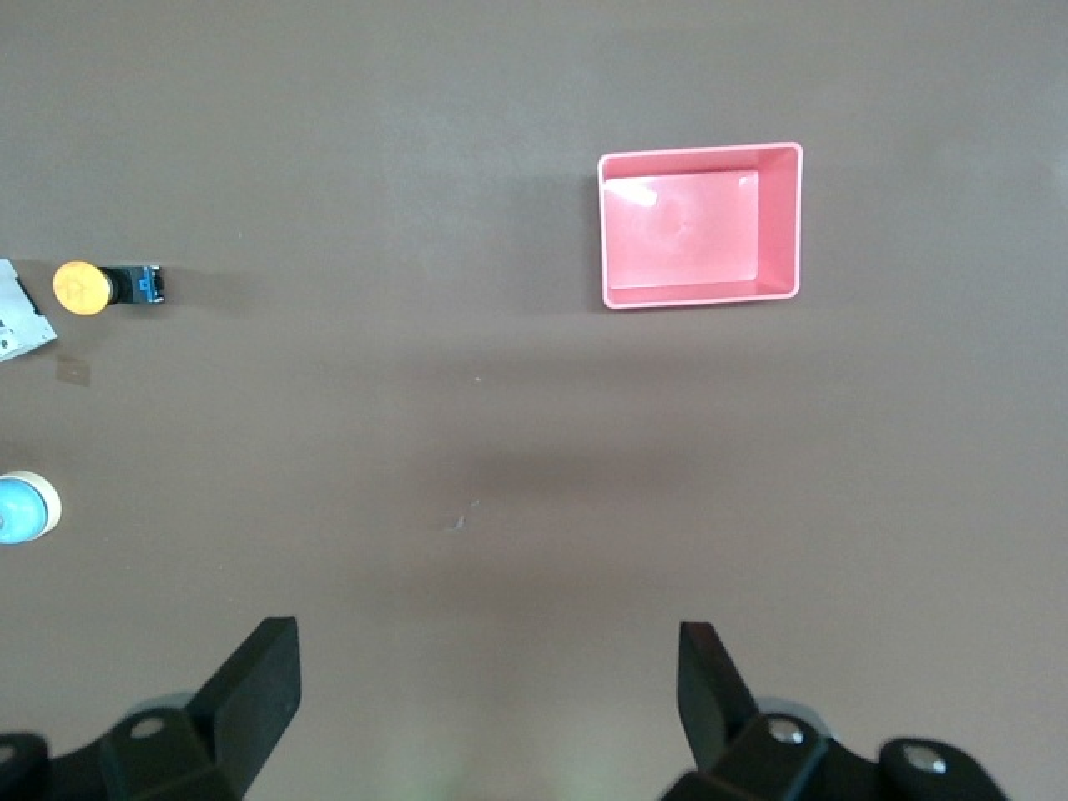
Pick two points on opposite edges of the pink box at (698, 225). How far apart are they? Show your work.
True size ≈ 15.1 cm
Endpoints: (602, 230), (798, 220)
Size in pixels = √((798 - 602)² + (230 - 220)²) = 196 px
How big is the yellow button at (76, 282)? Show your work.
True size ≈ 4.0 cm
Endpoints: (61, 267), (103, 308)
Size in pixels = √((103 - 61)² + (308 - 267)²) = 59 px
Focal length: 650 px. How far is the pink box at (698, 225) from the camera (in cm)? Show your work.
Depth = focal length · true size / size in pixels = 650 · 15.1 / 196 = 50.1 cm
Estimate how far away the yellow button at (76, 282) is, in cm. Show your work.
Depth = focal length · true size / size in pixels = 650 · 4.0 / 59 = 44.1 cm
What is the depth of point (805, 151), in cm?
51.7
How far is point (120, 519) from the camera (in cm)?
59.2
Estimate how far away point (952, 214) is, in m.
0.53
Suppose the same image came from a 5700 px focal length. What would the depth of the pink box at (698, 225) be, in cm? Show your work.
Depth = focal length · true size / size in pixels = 5700 · 15.1 / 196 = 439.1 cm
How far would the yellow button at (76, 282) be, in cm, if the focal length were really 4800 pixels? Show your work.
Depth = focal length · true size / size in pixels = 4800 · 4.0 / 59 = 325.4 cm
